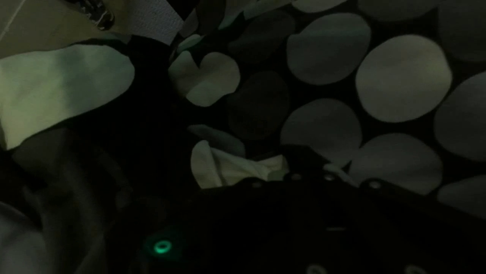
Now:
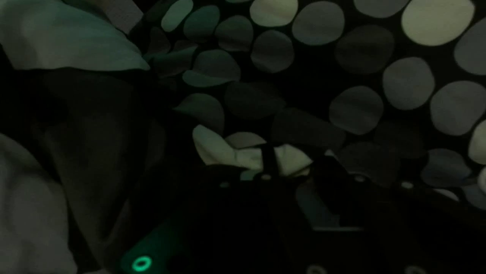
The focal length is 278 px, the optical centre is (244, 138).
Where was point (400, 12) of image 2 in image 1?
out of view
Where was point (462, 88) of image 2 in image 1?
out of view
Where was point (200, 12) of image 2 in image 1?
out of view
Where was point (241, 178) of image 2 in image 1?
moved
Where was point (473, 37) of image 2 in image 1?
out of view
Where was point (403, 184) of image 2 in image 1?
on the gripper
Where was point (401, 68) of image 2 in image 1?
out of view
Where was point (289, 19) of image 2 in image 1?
out of view
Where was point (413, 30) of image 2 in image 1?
out of view
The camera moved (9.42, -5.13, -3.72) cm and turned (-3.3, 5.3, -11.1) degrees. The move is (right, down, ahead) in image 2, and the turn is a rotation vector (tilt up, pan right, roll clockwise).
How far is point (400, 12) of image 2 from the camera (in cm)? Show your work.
Match in image 1: out of view, so can't triangulate
Depth ≈ 22.6 cm
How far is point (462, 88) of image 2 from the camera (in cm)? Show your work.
Match in image 1: out of view, so can't triangulate
Depth ≈ 21.5 cm
